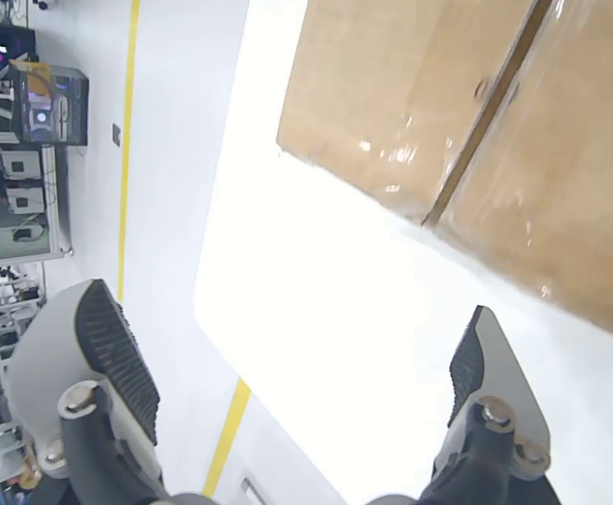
[INFO] real distance the point at column 381, row 357 to the point at column 143, row 289: 85.4 in
[INFO] depth reading for the point at column 143, row 289: 87.9 in
[INFO] farther one between the point at column 67, row 0 and the point at column 105, row 305: the point at column 67, row 0
[INFO] nearest to cam (the point at column 585, row 64|the point at column 134, row 111): the point at column 585, row 64
[INFO] the point at column 381, row 357 camera range: 15.5 in
[INFO] the point at column 424, row 4 observed depth: 6.1 in
[INFO] the point at column 67, row 0 ↔ the point at column 134, row 111 distance: 47.7 in
